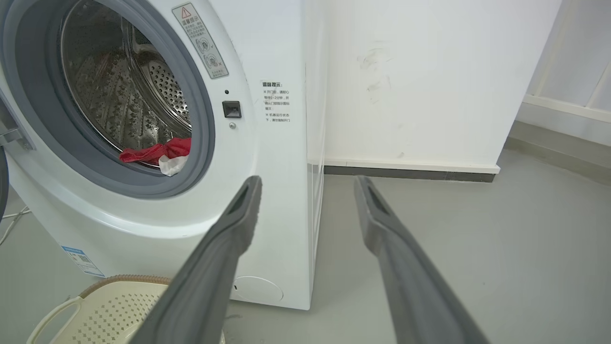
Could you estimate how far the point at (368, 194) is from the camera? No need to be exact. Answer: 10 cm
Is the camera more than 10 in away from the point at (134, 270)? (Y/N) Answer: Y
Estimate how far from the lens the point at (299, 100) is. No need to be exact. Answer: 27 cm
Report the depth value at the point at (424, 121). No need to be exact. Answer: 84 cm
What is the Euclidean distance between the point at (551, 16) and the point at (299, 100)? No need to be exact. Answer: 86 cm
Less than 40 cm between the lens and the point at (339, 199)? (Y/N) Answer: N
